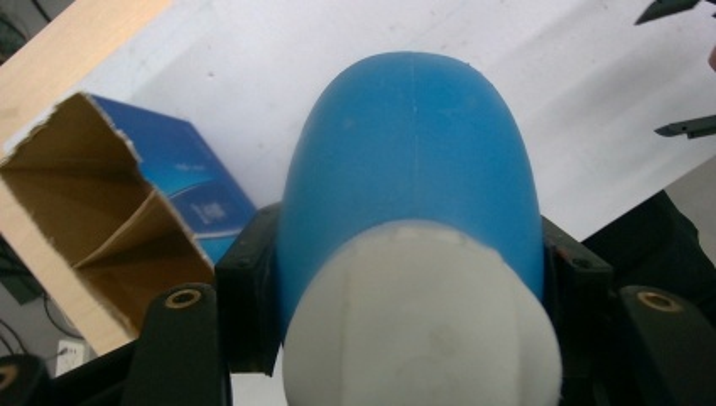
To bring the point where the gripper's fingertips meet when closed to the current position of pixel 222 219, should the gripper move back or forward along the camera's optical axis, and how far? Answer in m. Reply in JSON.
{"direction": "forward", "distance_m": 0.230}

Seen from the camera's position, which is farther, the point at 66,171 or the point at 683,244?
the point at 683,244

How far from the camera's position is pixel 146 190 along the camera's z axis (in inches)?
17.34

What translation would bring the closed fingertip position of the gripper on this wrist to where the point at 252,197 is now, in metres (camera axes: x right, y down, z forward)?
(-0.138, -0.015, 0.330)

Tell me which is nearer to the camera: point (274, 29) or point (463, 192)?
point (463, 192)

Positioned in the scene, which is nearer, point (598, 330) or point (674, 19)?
point (598, 330)

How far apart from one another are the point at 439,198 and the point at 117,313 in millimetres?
325

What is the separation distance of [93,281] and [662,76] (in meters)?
0.598

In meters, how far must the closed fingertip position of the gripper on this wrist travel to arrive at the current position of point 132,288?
0.311

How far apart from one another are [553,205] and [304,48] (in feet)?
1.116

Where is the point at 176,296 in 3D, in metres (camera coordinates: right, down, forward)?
(-0.035, 0.018, 0.070)

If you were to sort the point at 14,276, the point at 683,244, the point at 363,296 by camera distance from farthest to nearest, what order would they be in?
the point at 14,276
the point at 683,244
the point at 363,296

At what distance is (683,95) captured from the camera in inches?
15.79

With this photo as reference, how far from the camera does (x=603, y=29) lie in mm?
400

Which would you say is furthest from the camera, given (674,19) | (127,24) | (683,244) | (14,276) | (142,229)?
(14,276)

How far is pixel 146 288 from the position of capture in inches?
13.41

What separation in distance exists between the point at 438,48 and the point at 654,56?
23.5cm

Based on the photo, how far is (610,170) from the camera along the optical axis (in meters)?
0.415

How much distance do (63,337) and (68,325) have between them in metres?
0.050

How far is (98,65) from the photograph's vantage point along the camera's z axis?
1.442 ft

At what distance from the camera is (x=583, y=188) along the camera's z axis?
1.375ft

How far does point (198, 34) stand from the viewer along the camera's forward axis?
42.9cm

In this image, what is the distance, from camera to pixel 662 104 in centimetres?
40.4

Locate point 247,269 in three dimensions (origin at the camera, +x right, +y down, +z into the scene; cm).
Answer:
(-2.2, 1.3, 7.2)

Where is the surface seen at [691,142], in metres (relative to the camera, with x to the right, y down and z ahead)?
(0.372, -0.067, 0.406)

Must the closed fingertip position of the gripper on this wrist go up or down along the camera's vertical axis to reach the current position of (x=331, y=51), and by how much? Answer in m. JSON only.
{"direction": "up", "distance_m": 0.181}

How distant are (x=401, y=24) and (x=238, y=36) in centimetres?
18.8
